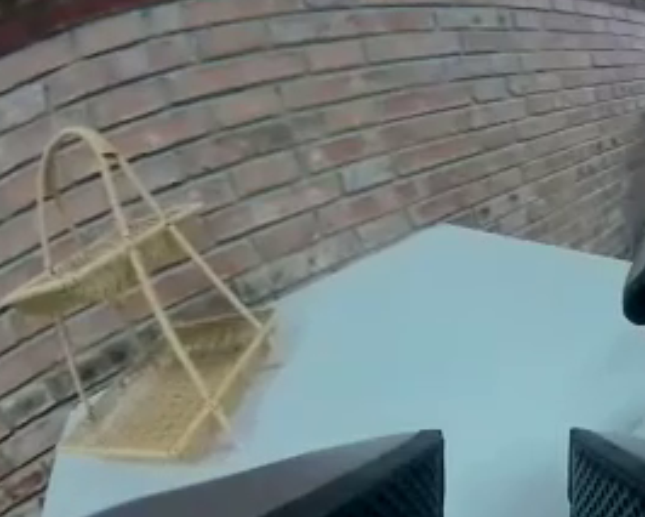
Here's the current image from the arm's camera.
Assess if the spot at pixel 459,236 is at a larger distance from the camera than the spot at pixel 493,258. yes
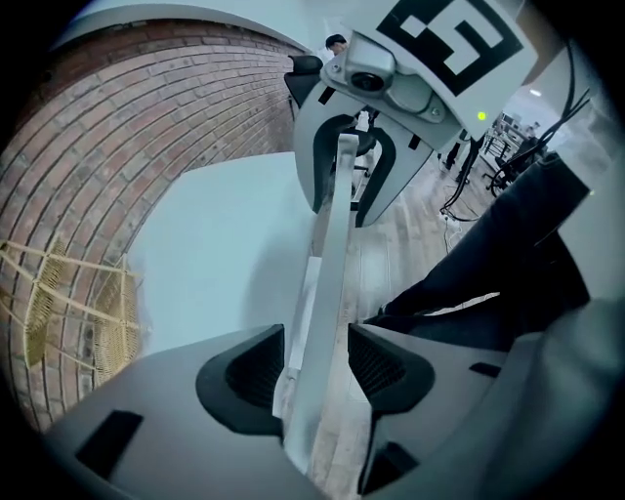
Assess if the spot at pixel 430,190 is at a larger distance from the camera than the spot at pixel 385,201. yes
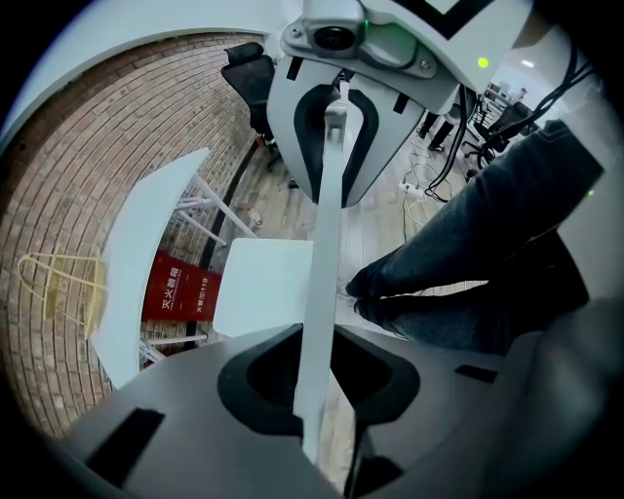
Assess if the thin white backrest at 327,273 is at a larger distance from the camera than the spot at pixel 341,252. no
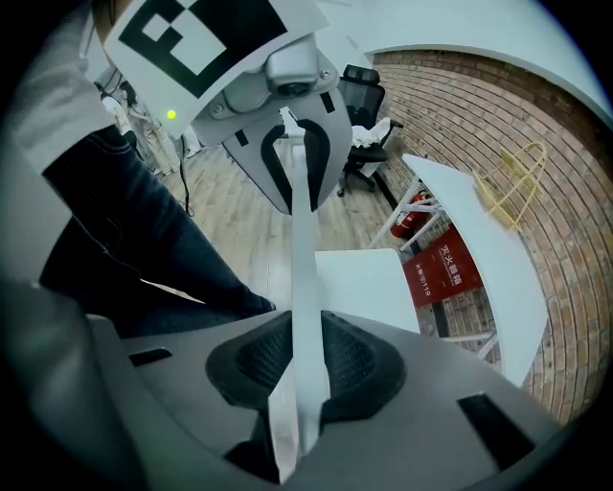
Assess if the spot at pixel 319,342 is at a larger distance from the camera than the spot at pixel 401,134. no
